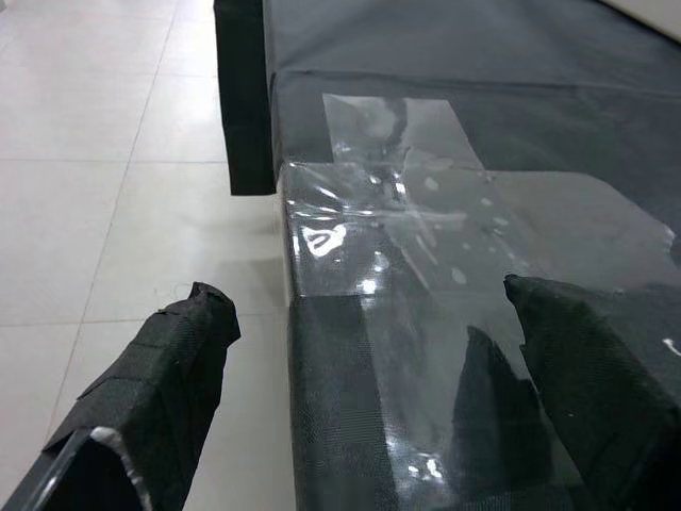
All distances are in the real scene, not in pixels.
Calculate the distance from pixel (105, 218) to pixel (292, 217). A rough figure will do. Write numbers in words.
One hundred ten centimetres.
Calculate the distance from pixel (504, 101) to pixel (481, 268). A rough figure will do. Write numbers in words.
Eleven centimetres.
Calculate the distance from pixel (605, 94) to pixel (484, 487). A rough figure will do. Write numbers in words.
Twenty centimetres.
Is pixel (105, 218) further away from the camera than pixel (504, 101)? Reply YES or NO.
YES.
